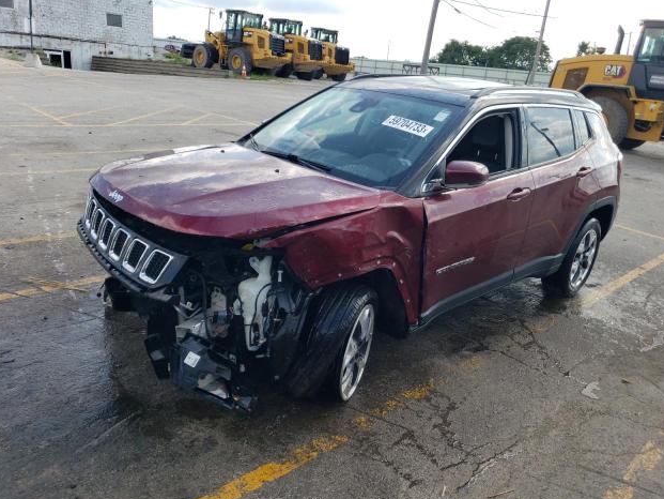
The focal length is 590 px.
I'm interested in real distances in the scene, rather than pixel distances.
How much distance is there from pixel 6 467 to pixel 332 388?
1.58m

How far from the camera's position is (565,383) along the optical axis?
393 cm

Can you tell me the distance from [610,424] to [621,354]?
3.63ft

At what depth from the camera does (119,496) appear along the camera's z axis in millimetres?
2539

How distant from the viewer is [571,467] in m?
3.08

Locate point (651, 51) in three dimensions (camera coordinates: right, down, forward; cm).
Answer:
(780, -481, 1423)

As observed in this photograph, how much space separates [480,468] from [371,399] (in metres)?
0.75

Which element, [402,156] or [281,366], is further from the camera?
[402,156]

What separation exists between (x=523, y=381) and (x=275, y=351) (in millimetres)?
1918

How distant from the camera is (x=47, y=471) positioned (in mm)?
2627

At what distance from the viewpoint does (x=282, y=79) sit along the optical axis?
107 feet

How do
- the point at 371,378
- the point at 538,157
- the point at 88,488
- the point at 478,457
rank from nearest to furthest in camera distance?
1. the point at 88,488
2. the point at 478,457
3. the point at 371,378
4. the point at 538,157

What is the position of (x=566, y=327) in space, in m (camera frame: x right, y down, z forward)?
(1.94, 0.64, 4.83)

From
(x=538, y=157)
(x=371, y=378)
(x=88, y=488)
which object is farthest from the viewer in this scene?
(x=538, y=157)

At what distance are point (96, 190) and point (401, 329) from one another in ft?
6.25

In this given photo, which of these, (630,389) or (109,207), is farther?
(630,389)

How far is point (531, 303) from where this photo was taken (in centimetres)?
524

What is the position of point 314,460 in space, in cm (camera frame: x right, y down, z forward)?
(-8, 105, 291)

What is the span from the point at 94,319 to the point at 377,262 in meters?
2.11

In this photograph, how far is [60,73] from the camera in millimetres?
22699

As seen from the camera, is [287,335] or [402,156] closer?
[287,335]

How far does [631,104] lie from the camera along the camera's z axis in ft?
48.0

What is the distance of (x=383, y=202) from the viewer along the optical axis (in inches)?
125
